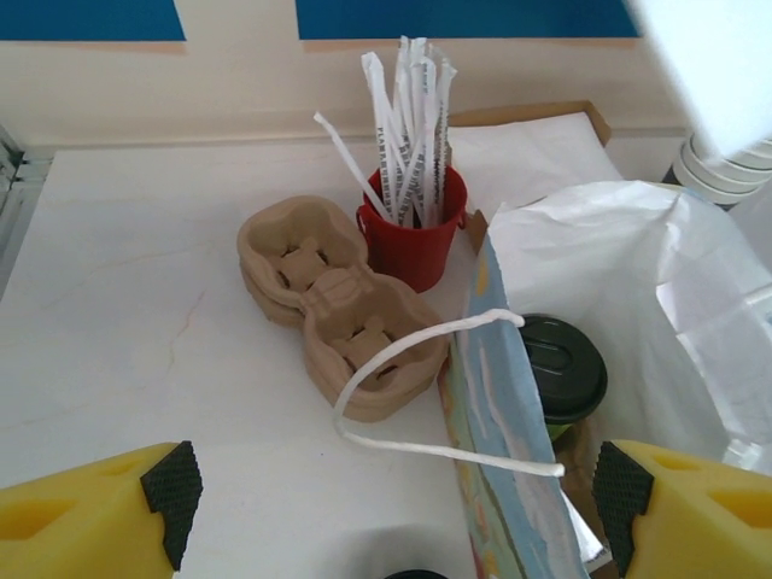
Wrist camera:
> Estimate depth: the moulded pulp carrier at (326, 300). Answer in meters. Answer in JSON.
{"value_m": 0.402}
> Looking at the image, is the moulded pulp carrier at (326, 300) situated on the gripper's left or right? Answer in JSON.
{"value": "left"}
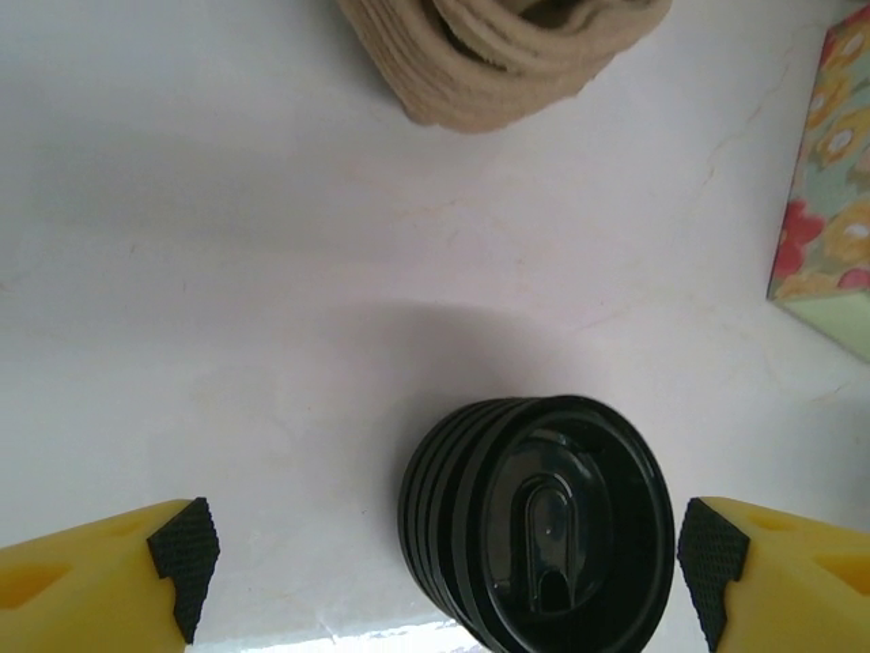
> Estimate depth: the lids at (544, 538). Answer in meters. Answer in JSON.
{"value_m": 0.197}
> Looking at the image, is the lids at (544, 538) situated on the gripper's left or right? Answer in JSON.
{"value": "right"}
